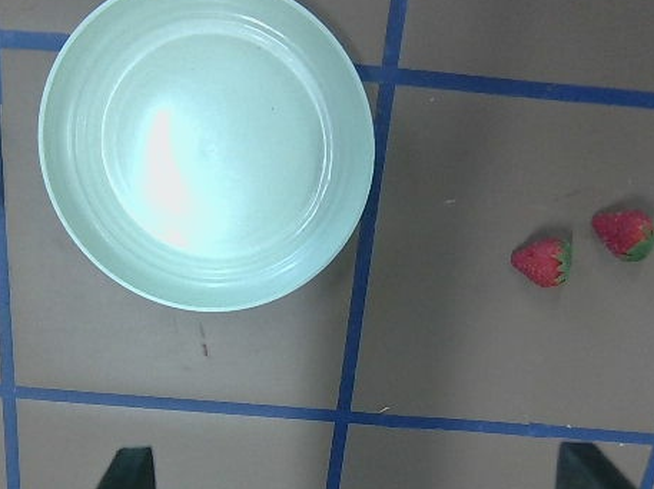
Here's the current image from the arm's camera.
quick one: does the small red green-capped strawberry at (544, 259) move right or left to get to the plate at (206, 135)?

left

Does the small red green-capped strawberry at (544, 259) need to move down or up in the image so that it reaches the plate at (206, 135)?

up

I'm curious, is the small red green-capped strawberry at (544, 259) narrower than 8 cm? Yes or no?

yes

